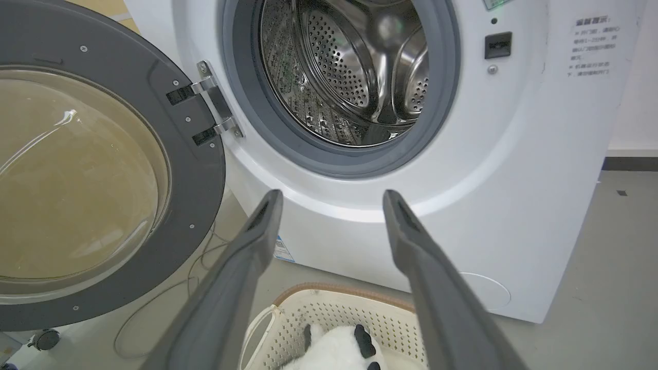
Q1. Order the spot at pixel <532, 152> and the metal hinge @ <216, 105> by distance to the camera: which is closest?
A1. The spot at pixel <532, 152>

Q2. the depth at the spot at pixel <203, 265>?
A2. ~83.8 centimeters

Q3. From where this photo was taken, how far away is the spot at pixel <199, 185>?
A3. ~44.8 centimeters

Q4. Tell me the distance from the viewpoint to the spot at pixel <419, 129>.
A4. ~31.9 centimeters

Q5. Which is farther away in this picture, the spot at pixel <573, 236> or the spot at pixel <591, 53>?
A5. The spot at pixel <573, 236>

